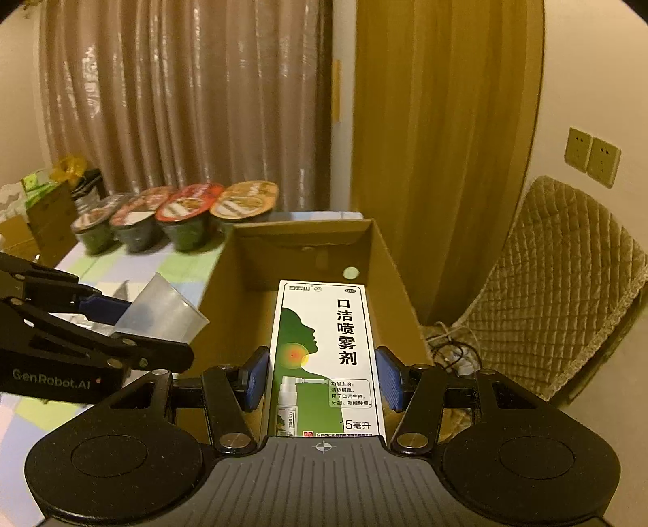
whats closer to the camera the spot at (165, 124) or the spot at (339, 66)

The spot at (339, 66)

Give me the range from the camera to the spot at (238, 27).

1.042 m

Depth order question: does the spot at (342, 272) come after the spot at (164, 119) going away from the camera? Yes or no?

No

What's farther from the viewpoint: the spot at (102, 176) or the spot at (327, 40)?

The spot at (102, 176)

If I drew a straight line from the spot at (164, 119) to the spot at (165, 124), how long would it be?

0.027 m

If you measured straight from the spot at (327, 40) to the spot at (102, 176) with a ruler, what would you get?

1.445 m

